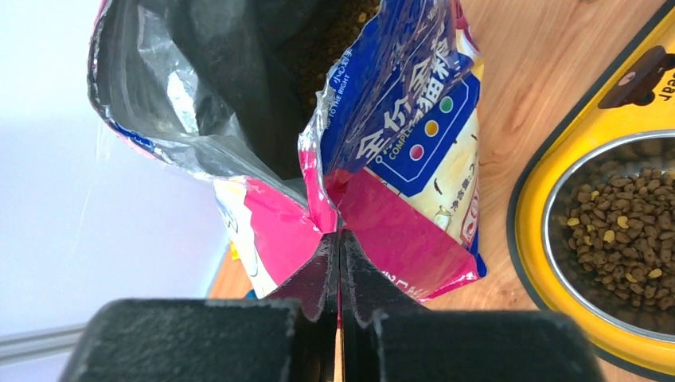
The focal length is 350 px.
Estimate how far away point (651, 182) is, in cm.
25.3
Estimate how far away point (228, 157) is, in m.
0.130
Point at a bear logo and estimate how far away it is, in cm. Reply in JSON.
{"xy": [631, 91], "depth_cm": 24.5}
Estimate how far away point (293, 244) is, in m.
0.147
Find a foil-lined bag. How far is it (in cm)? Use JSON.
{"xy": [296, 199], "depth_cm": 13.1}
